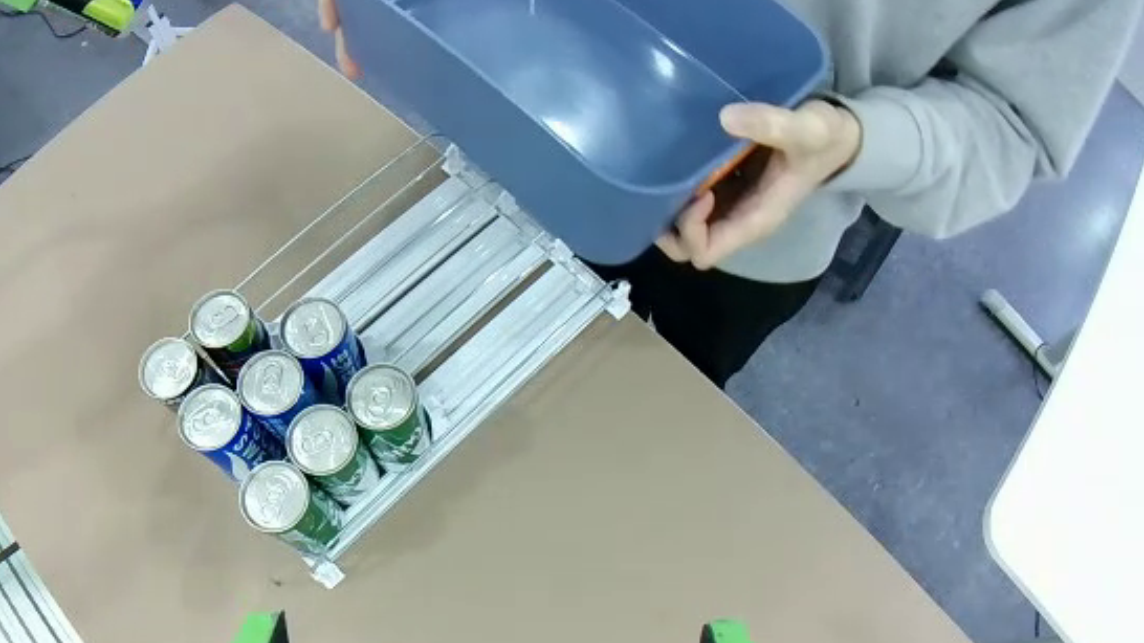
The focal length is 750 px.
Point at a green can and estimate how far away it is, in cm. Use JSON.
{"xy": [390, 417], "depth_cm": 53.1}
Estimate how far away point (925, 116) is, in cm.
40.6
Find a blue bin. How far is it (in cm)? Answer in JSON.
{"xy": [573, 40], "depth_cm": 50.5}
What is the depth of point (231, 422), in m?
0.531
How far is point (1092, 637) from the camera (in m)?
0.596
